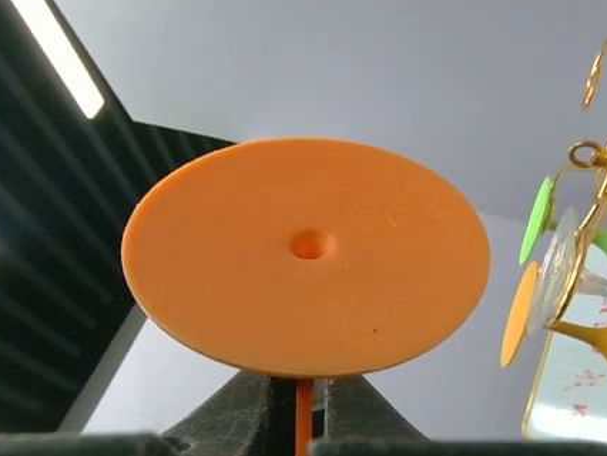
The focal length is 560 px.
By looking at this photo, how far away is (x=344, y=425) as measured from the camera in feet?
0.26

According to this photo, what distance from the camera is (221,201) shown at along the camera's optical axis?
4.95 inches

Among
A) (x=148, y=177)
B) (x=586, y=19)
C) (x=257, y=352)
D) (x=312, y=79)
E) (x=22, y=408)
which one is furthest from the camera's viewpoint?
(x=148, y=177)

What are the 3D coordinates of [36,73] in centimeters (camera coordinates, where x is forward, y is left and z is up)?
(250.4, 115.2, 66.5)

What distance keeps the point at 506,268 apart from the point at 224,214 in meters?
0.95

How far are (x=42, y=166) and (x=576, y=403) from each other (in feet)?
8.32

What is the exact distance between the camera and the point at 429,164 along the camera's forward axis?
992mm

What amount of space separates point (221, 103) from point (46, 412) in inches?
102.51

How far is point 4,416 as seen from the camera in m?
2.80

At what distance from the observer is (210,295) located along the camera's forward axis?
10.7 centimetres

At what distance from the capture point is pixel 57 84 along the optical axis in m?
2.61

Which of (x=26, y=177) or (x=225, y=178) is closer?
(x=225, y=178)

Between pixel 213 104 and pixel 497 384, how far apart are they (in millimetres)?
744

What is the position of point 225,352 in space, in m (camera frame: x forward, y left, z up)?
(0.097, 0.013, -0.022)

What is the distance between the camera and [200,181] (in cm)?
13.0

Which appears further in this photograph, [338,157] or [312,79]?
[312,79]

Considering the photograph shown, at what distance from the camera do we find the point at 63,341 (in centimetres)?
303.3

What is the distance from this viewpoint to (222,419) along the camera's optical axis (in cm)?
8.2

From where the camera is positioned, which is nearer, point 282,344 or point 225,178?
point 282,344

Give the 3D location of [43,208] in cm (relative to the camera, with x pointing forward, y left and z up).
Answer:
(272.2, 123.6, 8.8)

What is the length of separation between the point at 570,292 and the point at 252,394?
0.723 ft

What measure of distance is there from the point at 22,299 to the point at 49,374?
0.50m

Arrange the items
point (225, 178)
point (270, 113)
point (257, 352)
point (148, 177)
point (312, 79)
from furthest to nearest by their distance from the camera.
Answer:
1. point (148, 177)
2. point (270, 113)
3. point (312, 79)
4. point (225, 178)
5. point (257, 352)
